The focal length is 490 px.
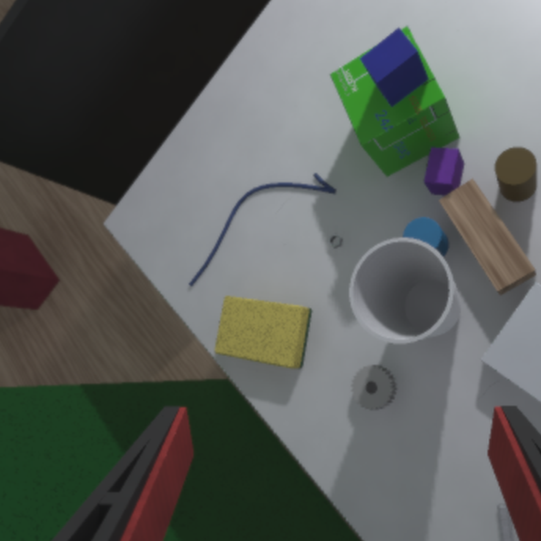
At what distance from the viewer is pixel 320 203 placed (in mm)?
530

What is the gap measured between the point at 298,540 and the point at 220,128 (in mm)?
746

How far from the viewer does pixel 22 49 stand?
59.8cm

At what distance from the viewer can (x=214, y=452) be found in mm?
985

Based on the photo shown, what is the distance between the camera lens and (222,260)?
1.905ft

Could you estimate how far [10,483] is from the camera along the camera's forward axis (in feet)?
2.181

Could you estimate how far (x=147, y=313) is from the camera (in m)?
1.455

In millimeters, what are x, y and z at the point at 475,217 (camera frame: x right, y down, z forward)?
(181, -47, 416)

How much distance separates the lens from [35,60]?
613mm

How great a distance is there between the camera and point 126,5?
63.1 centimetres

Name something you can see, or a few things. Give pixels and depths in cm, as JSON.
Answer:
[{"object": "cup", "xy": [404, 291], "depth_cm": 45.2}, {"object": "block", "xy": [488, 238], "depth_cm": 40.7}, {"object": "gear", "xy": [365, 390], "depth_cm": 45.2}, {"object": "cylinder", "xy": [428, 233], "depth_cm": 42.5}]

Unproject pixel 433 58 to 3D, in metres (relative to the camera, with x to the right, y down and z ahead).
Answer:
(0.169, -0.220, 0.493)
